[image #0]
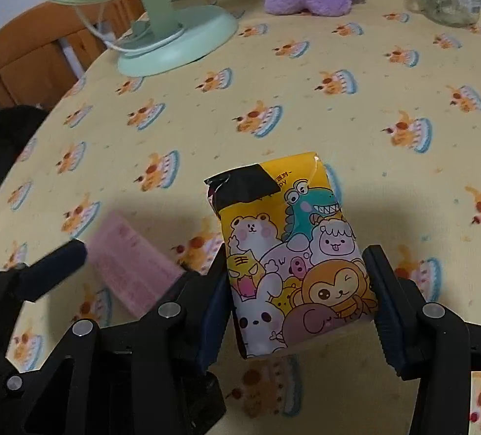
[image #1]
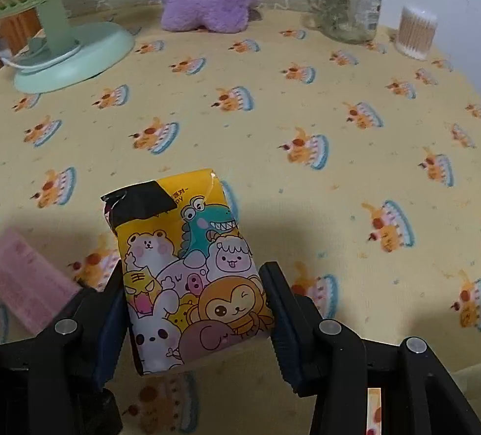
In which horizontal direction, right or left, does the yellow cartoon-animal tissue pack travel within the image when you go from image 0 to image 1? Left.
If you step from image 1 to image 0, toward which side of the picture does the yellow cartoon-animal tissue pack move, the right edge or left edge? Right edge.
